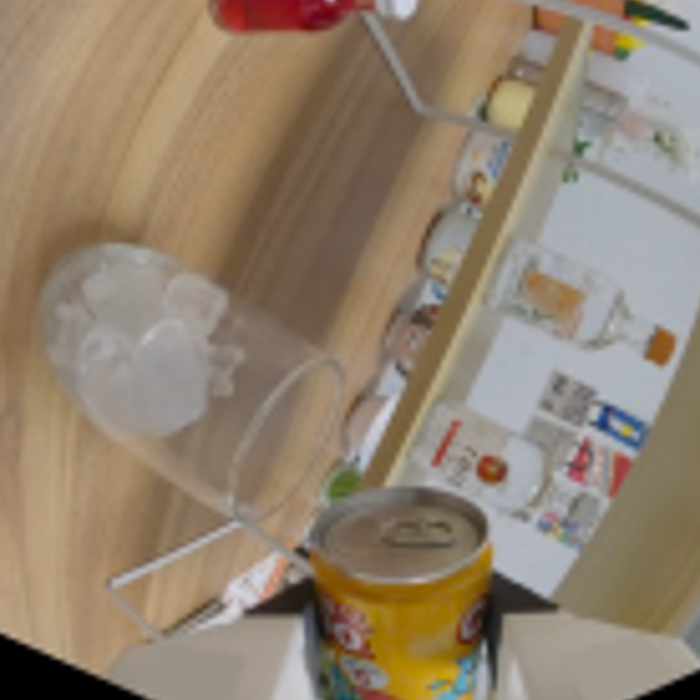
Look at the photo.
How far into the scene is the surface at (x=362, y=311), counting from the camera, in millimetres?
around 516 millimetres
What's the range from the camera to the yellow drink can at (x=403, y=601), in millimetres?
around 85 millimetres
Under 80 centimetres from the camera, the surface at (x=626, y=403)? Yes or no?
no
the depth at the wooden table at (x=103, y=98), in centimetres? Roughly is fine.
around 14 centimetres
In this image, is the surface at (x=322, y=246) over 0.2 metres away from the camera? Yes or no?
yes
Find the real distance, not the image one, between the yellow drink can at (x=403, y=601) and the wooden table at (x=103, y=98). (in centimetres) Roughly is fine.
around 21 centimetres
